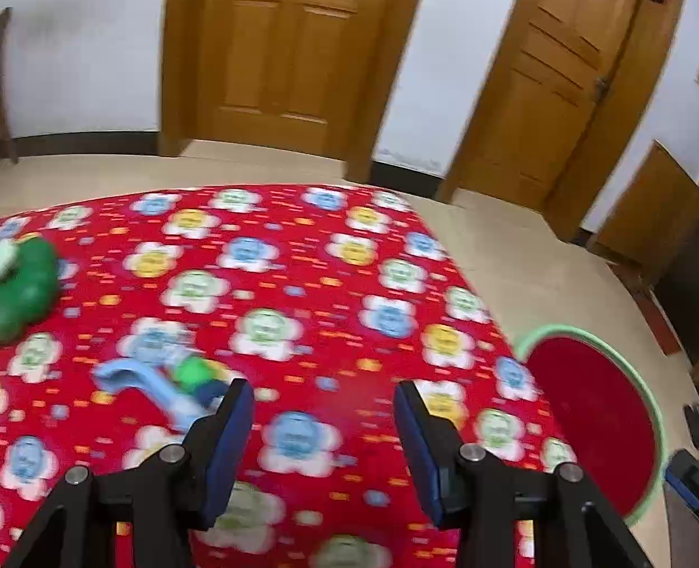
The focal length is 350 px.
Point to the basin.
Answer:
(651, 411)

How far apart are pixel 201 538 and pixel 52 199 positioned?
1.55 metres

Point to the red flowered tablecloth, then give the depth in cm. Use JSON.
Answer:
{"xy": [276, 276], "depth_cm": 24.4}

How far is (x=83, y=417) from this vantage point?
0.14 m

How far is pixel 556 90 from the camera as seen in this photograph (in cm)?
138.9

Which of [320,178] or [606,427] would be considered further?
[320,178]

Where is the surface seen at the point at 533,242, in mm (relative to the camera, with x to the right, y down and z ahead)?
(993, -233, 1667)

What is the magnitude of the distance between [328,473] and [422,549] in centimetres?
6.6

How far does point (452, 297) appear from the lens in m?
0.27

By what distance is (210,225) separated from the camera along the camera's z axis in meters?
0.26

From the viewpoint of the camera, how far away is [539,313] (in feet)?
4.11

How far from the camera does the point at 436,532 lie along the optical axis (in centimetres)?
14.3

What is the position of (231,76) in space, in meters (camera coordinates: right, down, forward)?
(-0.528, -0.970, 1.323)

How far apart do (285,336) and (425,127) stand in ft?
4.62

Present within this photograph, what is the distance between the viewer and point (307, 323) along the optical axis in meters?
0.22

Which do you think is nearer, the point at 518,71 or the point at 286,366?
the point at 286,366

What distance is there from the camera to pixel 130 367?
0.15m

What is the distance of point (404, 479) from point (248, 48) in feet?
5.42

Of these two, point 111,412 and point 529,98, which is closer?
point 111,412
